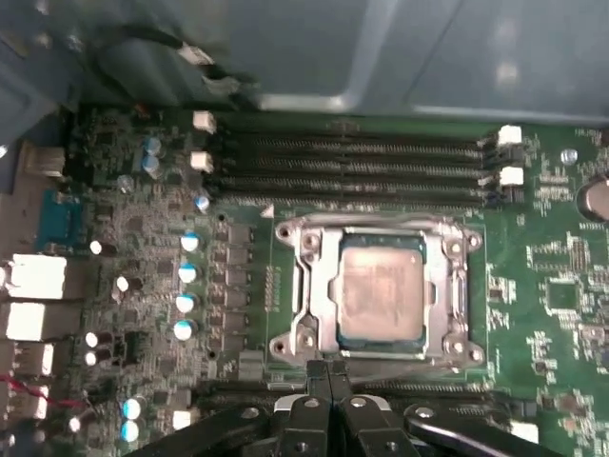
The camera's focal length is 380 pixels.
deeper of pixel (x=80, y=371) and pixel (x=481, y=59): Pixel (x=80, y=371).
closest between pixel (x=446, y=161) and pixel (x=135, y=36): Pixel (x=135, y=36).
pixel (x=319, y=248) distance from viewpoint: 18.2 centimeters.
